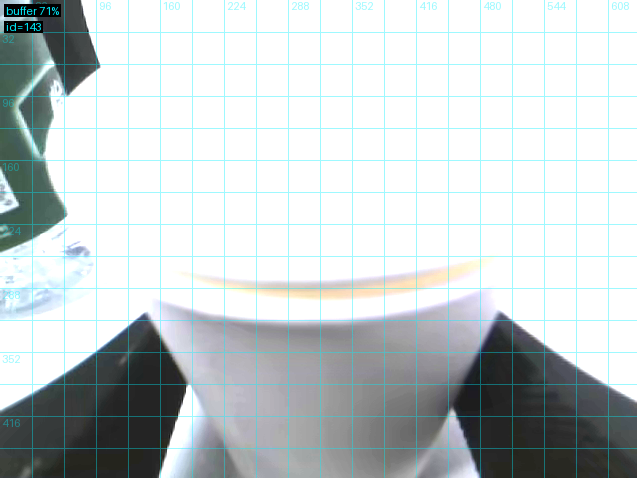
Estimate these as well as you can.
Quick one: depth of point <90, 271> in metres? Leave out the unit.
0.161

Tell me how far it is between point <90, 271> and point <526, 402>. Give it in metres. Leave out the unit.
0.136

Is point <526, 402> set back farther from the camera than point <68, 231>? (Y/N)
N.

